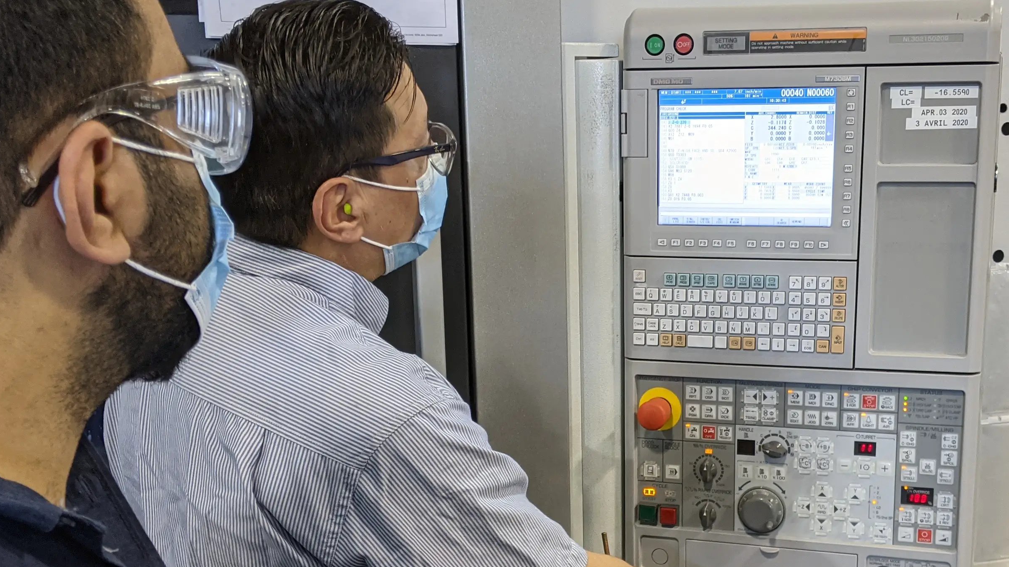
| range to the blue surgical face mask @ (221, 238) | 3 ft |
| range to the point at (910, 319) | 4 ft |
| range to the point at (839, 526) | 5 ft |
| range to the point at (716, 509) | 5 ft |
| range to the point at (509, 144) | 5 ft |
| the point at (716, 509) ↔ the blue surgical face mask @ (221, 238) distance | 2 ft |
